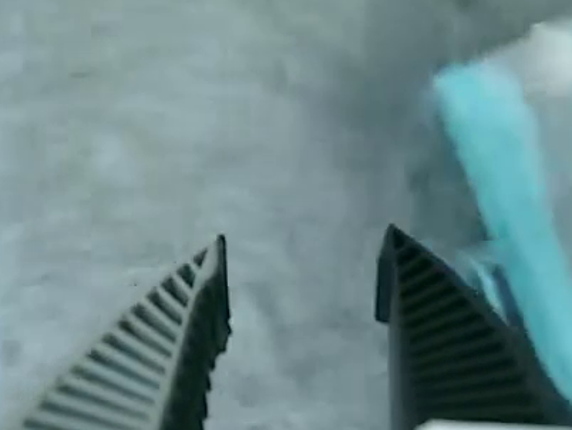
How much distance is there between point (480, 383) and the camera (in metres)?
0.088

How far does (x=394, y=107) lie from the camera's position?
0.683ft

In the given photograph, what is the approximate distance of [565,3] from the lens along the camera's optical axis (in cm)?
20.2

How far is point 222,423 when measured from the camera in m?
0.216

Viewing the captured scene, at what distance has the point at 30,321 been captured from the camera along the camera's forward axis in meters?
0.220

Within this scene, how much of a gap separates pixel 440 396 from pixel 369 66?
14.2 cm

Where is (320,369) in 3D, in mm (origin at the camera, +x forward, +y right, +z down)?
(214, 11, 51)

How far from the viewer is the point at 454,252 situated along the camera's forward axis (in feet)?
0.686

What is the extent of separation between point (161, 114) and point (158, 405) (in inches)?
5.45

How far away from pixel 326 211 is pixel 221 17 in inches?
2.88

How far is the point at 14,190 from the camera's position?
0.214 meters

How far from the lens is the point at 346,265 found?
0.212 meters

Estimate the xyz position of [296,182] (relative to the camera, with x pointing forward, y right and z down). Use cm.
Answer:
(21.2, 0.4, -1.1)

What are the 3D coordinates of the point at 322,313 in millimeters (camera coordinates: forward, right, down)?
(213, 12, 32)

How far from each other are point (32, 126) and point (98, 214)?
0.119 ft

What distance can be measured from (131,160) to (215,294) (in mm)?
106

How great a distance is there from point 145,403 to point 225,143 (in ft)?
0.434

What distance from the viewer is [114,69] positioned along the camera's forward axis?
0.211 m
